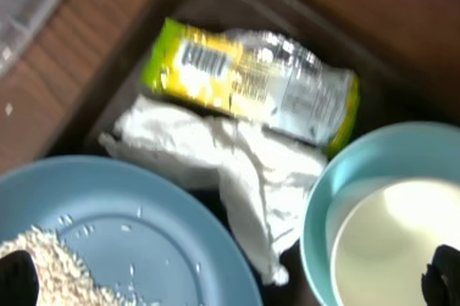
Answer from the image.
[request] How far ahead of your fingertips is the small light-blue cup at (x=411, y=150), counting only the way the gripper faces?
[reply] About 11.3 centimetres
[request] is the gripper right of the small light-blue cup at (x=411, y=150)
(Y/N)
[reply] N
